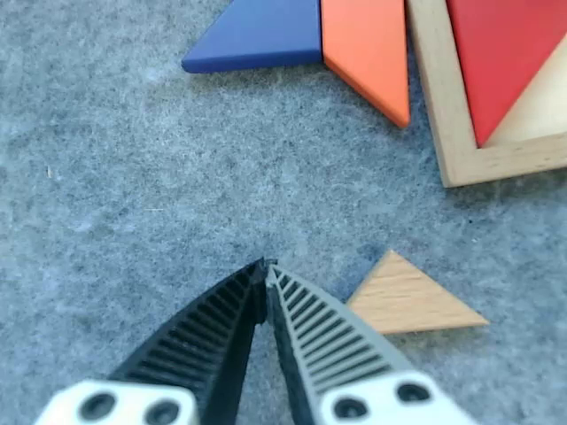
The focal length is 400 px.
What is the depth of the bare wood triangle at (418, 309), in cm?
11.3
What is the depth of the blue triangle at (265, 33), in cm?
12.7
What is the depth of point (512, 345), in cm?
11.7
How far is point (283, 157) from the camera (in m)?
0.13
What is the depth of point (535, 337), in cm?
11.7
